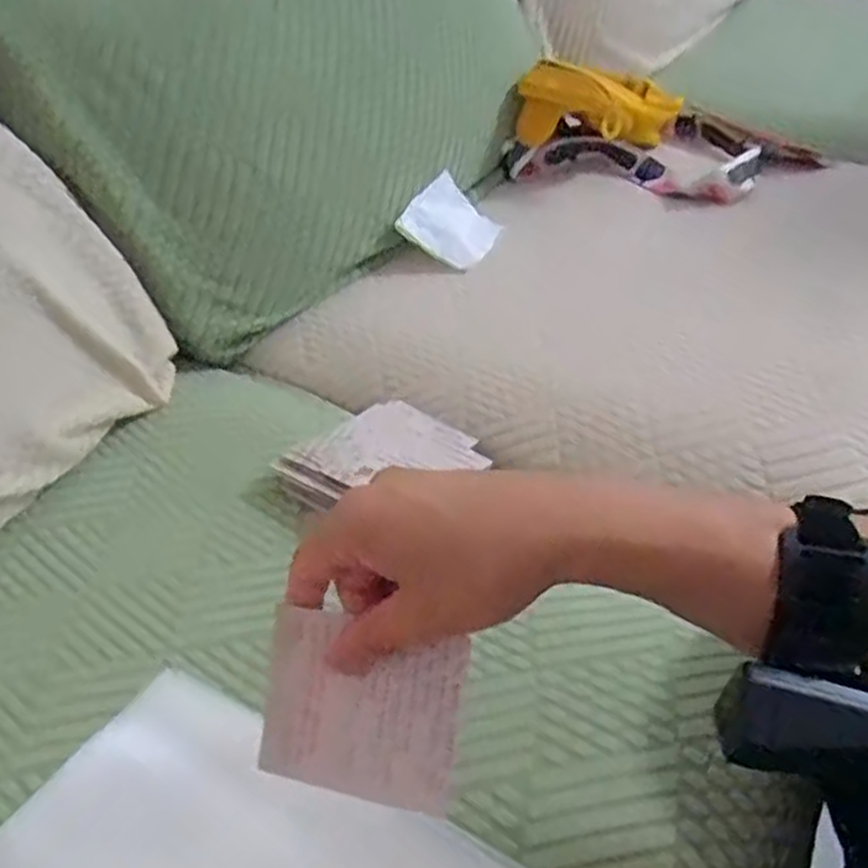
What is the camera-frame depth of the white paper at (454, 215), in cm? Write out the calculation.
Edges: (415, 195), (479, 262)
Physical size across the view ≈ 8.8 cm
Apparent size = √((479 - 415)² + (262 - 195)²) = 93 px
Focal length ≈ 830 px
Distance from the camera = focal length · physical size / apparent size = 830 · 8.8 / 93 = 78.5 cm
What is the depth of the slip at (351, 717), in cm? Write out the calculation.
Edges: (268, 689), (457, 728)
Physical size across the view ≈ 8.7 cm
Apparent size = √((457 - 268)² + (728 - 689)²) = 193 px
Distance from the camera = focal length · physical size / apparent size = 830 · 8.7 / 193 = 37.4 cm
